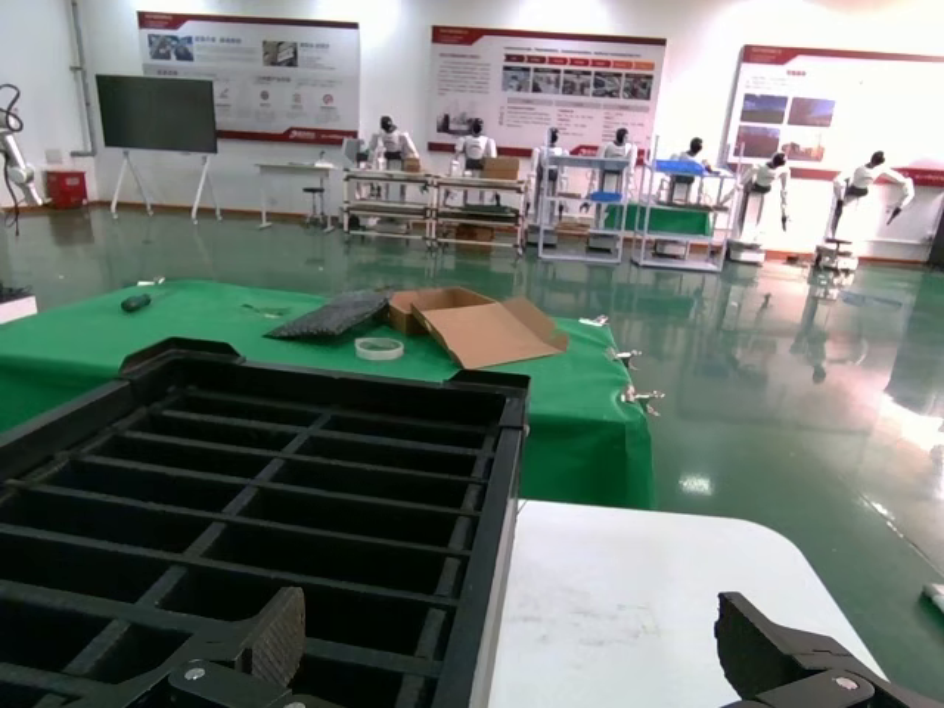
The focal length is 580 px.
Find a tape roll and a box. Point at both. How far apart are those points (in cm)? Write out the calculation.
Tape roll: at (372, 347), depth ≈ 112.1 cm
Box: at (493, 332), depth ≈ 118.8 cm
Gap across the image ≈ 23.8 cm
Depth gap = 118.8 − 112.1 = 6.7 cm
Straight-line distance = √(gap across the image² + depth gap²) = √(23.8² + 6.7²) = 24.7 cm
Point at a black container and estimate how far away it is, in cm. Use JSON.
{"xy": [214, 480], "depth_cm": 37.3}
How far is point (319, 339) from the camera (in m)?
1.157
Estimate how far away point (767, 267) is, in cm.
657.0
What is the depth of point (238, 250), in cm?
588.3
